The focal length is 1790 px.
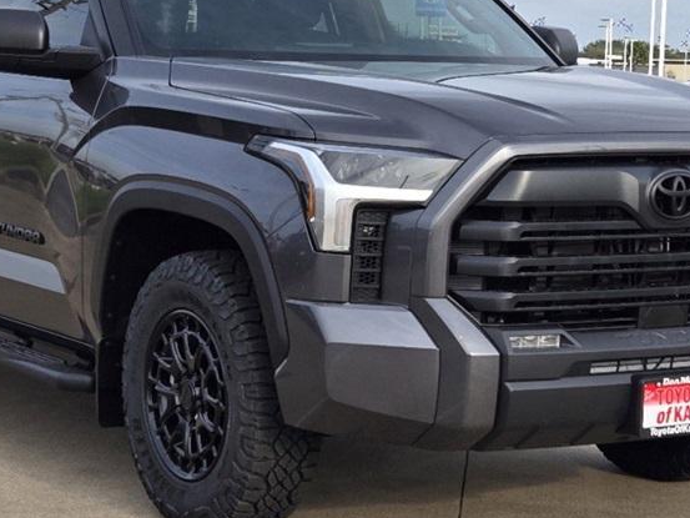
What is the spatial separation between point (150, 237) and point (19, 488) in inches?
41.6

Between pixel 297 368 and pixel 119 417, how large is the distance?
1.19 meters

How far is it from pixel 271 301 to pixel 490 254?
2.09ft

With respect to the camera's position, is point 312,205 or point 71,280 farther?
point 71,280

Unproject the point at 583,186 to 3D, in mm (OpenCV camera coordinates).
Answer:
(652, -198, 4932)

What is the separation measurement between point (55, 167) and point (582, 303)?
1957 millimetres

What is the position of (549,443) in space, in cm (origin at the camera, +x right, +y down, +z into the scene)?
(58, 52, 508)

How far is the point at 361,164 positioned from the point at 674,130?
3.10 ft

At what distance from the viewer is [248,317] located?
5.23m

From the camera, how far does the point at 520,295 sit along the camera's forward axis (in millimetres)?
4900

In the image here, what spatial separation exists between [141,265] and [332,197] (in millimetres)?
1265

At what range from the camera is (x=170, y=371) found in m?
5.58

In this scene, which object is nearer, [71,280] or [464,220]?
[464,220]

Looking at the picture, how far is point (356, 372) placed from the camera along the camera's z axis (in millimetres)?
4883

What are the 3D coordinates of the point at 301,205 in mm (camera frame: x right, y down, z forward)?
(-120, -148, 4935)

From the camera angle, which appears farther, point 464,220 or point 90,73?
point 90,73

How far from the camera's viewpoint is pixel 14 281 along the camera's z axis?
6.38m

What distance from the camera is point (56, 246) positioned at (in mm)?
6051

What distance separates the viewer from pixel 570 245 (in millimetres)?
4988

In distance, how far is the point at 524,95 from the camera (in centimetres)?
528

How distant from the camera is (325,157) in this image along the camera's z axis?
4.92m
